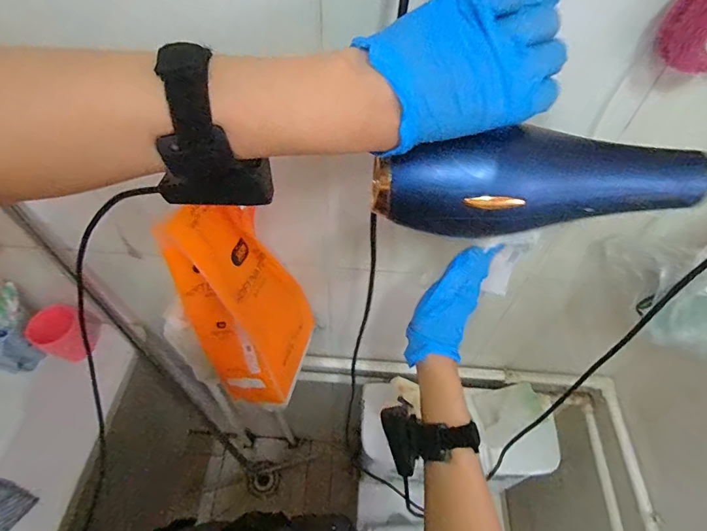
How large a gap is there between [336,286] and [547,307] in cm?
35.2

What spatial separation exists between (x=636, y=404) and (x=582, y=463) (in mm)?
581

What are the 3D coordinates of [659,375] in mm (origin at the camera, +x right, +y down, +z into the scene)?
(559, 200, 750)

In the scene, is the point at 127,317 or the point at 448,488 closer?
the point at 448,488

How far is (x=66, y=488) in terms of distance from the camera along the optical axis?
2.214 ft

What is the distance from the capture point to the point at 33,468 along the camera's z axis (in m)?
0.68

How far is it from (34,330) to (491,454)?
85.9 centimetres

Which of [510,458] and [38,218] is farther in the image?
[510,458]

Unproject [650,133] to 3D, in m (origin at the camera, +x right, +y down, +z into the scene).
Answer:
(0.294, -0.131, 0.407)

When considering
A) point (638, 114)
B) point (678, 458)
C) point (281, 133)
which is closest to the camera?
point (281, 133)

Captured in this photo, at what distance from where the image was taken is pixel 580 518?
3.981ft

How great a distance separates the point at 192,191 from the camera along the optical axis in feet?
0.86

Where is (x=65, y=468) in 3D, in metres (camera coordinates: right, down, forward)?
(-0.482, 0.340, 0.687)

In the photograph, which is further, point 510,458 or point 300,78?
point 510,458

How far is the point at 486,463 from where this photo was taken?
785mm

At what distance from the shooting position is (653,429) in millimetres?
755

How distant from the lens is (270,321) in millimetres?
604

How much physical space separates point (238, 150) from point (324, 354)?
0.69 metres

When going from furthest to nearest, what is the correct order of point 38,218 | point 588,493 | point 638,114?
point 588,493
point 38,218
point 638,114

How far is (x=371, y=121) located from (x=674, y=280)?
39.7 cm

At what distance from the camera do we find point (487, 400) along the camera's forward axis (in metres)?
0.84

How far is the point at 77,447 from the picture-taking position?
0.70 meters

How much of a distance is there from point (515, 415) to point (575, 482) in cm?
67.0
